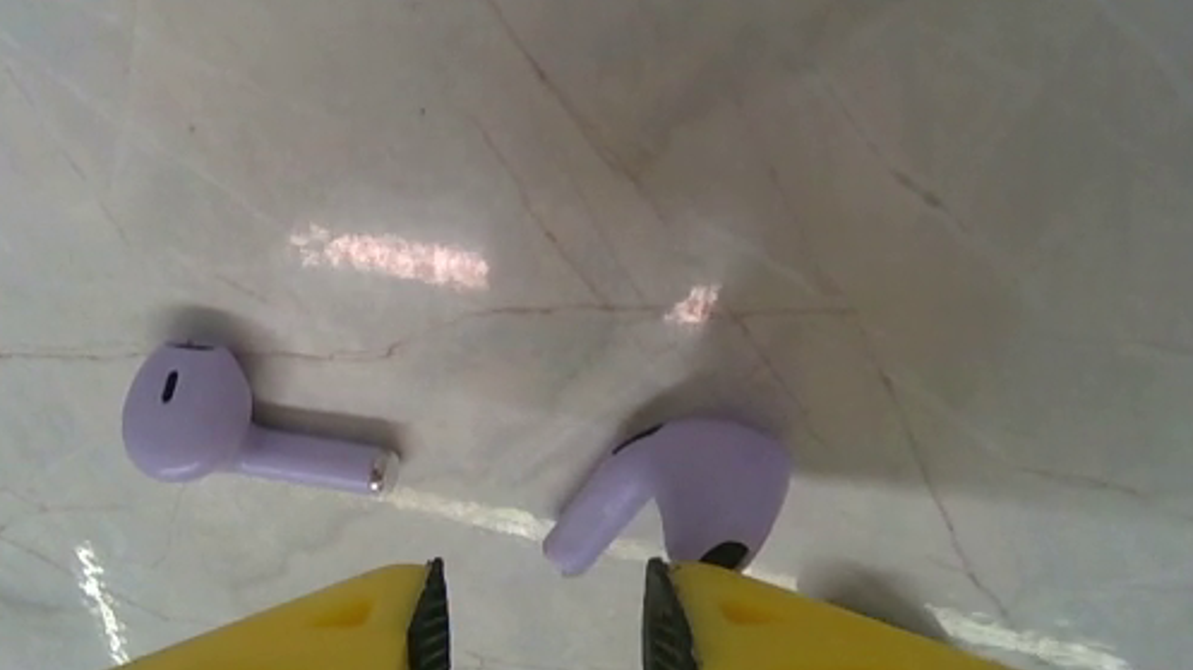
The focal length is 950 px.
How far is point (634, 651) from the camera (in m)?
0.123
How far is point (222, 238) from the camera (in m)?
0.106
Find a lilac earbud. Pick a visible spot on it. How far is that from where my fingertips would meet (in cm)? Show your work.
Where the fingertips would meet: at (543, 611), depth ≈ 9.3 cm
Lilac earbud: at (714, 474), depth ≈ 9.8 cm
Forward = object depth - fingertip depth = 9.8 - 9.3 = 0.5 cm
Right of the fingertips ≈ 1.8 cm
Down from the fingertips ≈ -1.2 cm
Total distance = √(forward² + right² + down²) = √(0.5² + 1.8² + (-1.2)²) = 2.2 cm
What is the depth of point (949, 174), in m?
0.081
